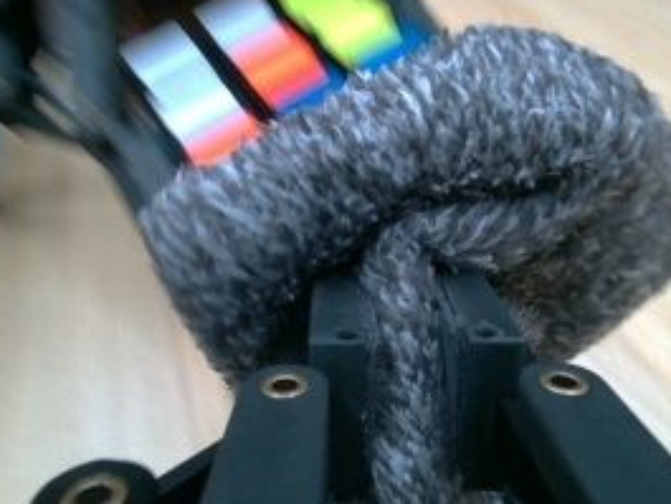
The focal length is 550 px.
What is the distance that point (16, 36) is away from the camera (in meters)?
0.118

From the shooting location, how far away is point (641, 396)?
21.1cm

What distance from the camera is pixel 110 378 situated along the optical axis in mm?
224

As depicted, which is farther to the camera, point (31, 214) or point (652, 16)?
point (652, 16)

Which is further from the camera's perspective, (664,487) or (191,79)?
(191,79)

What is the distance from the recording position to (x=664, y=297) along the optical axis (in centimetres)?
24.5

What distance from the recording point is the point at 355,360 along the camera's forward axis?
7.2cm

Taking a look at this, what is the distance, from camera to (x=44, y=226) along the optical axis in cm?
29.0

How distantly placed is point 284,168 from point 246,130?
37 mm

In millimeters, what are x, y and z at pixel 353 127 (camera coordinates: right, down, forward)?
(3, -18, 79)

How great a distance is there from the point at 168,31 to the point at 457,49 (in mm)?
69

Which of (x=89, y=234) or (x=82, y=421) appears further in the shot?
(x=89, y=234)

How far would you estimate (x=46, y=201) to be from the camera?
0.306 metres

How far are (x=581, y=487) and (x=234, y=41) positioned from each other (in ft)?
0.348

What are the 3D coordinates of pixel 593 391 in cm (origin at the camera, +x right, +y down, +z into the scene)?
(3.2, 1.7, 6.7)

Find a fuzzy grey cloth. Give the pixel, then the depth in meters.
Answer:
[444, 165], 0.080 meters

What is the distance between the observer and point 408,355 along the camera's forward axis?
0.259 feet

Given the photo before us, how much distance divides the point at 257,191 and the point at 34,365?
0.645ft
